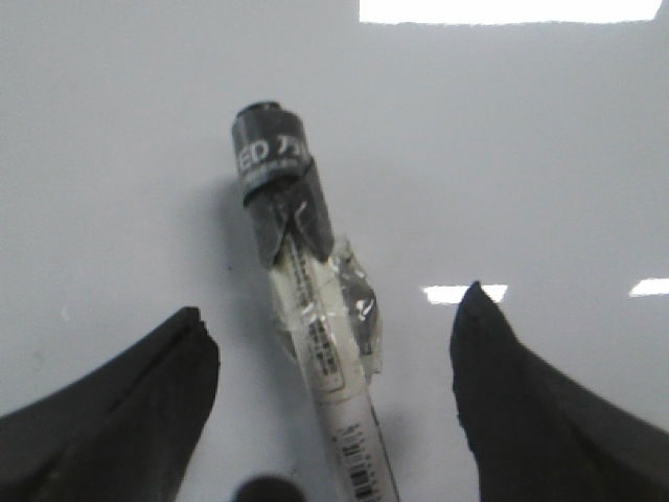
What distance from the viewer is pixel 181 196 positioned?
0.16 metres

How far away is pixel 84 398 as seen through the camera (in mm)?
76

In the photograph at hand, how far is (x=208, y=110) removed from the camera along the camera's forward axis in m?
0.17

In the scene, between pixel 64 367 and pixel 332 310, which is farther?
pixel 64 367

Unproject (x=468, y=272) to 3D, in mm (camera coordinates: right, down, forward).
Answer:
(42, 14, 163)

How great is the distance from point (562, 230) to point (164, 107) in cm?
13.4

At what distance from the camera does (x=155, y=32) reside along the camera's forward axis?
0.549 ft

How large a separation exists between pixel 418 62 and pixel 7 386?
16.0 centimetres

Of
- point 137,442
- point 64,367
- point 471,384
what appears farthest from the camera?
point 64,367

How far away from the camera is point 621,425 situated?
2.86 inches

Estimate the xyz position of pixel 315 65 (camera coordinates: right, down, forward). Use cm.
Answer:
(-0.7, -5.4, 17.0)

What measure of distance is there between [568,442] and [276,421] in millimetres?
96

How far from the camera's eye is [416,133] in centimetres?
16.9

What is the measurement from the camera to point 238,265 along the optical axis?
0.16 metres

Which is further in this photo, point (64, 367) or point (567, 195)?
point (567, 195)

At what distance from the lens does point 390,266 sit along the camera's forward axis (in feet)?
0.53

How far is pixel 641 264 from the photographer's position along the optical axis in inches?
6.60

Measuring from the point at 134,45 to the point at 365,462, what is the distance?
141mm

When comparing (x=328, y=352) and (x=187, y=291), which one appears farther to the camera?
(x=187, y=291)

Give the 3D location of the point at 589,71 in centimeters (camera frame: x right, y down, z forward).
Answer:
(8.7, -5.4, 17.7)

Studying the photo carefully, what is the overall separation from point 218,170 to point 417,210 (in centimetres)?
6.5

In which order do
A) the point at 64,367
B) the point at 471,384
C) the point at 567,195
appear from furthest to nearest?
the point at 567,195
the point at 64,367
the point at 471,384

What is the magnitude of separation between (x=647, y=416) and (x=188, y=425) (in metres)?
0.14
